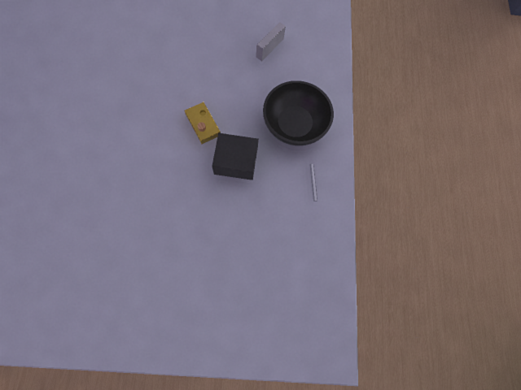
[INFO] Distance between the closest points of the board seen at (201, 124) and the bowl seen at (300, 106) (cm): 7 cm
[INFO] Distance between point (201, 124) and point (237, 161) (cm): 9 cm
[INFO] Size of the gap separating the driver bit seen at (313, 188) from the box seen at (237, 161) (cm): 9 cm
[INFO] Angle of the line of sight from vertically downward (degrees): 17°
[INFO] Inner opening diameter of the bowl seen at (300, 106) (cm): 11 cm
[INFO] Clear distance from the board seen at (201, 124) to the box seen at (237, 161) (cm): 1 cm
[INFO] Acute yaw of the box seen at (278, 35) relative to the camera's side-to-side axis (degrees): 51°
